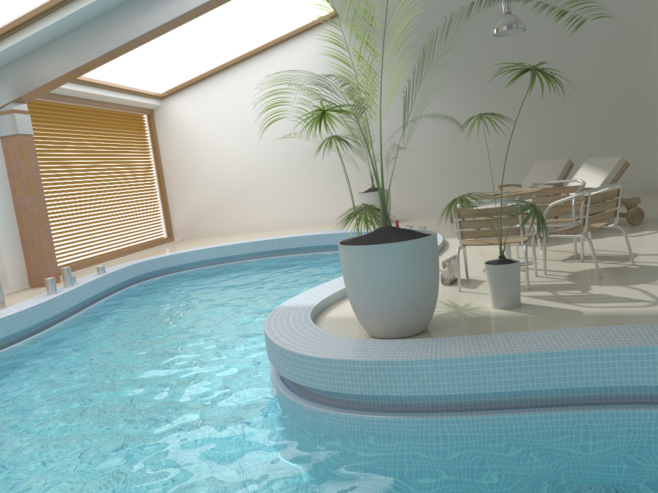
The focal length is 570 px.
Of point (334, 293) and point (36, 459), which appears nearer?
point (36, 459)

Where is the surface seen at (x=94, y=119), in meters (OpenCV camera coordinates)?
(-4.55, -2.47, 11.08)

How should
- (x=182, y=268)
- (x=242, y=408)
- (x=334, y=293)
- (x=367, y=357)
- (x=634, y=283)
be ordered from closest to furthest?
(x=367, y=357), (x=242, y=408), (x=634, y=283), (x=334, y=293), (x=182, y=268)

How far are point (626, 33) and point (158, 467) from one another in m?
11.3

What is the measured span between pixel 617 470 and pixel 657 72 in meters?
10.3

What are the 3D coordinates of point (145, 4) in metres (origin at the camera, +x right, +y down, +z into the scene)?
(-2.36, -3.12, 7.32)

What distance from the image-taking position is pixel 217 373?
425 cm

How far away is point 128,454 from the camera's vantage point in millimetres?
3100

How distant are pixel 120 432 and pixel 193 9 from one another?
5628 millimetres

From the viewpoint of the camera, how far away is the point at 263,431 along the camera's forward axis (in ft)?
10.4

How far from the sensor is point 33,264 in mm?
8252

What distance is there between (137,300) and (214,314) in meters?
1.94

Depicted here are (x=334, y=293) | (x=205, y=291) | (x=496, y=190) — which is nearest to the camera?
(x=334, y=293)

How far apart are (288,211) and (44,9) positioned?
21.1ft

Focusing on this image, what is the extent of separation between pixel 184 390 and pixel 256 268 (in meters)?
5.21

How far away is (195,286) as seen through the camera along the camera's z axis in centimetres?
819

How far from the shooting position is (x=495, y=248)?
6.62m

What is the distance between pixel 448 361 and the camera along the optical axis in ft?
9.86

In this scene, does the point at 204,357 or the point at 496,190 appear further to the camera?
the point at 496,190

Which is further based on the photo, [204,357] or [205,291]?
[205,291]

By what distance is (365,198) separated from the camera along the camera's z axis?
10.9m

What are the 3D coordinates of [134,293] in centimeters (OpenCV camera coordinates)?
(-283, 68, 831)

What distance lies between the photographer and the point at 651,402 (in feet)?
9.61
